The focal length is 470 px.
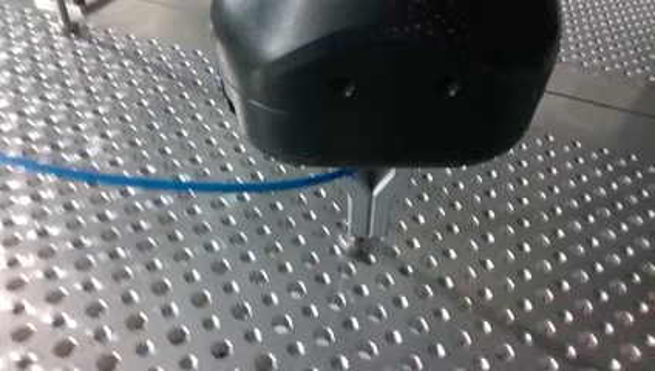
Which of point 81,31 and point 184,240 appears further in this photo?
point 81,31

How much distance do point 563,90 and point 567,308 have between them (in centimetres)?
23.3

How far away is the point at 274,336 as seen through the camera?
0.21 m

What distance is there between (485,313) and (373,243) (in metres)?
0.07

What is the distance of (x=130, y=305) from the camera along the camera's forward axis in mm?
212

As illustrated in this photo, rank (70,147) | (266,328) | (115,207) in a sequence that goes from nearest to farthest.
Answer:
(266,328) → (115,207) → (70,147)

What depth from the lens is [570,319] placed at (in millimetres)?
231

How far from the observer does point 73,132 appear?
0.29m

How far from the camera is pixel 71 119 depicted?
305mm

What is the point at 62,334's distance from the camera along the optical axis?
198mm

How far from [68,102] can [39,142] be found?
0.04 m

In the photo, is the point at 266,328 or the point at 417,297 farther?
the point at 417,297

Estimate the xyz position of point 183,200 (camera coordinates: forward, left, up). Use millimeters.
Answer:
(262, 83, -2)

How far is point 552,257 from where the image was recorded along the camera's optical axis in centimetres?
26.0

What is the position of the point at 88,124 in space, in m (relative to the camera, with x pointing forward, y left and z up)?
(0.301, 0.155, 0.046)

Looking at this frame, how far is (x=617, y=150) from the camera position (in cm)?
34.3

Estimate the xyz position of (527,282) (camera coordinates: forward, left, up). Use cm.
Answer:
(24.5, -10.2, -4.5)

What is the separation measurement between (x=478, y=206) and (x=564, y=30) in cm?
31.6

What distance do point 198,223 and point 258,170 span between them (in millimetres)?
53

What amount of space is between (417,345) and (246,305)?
0.264 feet

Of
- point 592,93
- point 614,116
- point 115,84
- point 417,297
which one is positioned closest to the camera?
point 417,297

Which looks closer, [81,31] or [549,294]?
[549,294]

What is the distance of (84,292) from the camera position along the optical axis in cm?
21.4
